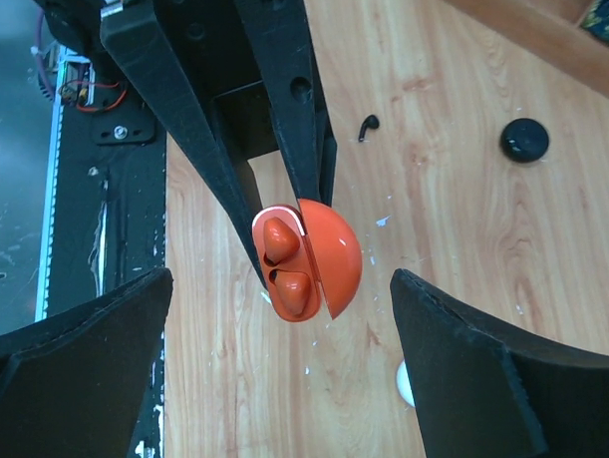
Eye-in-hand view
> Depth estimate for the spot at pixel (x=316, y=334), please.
About 37.9 centimeters.
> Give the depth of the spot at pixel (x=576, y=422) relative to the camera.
About 5.7 centimeters from the camera.
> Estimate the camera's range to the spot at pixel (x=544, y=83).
It's about 44.5 centimeters away.
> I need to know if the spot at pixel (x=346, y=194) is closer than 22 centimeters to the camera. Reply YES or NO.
NO.
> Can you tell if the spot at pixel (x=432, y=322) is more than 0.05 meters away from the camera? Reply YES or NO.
YES.
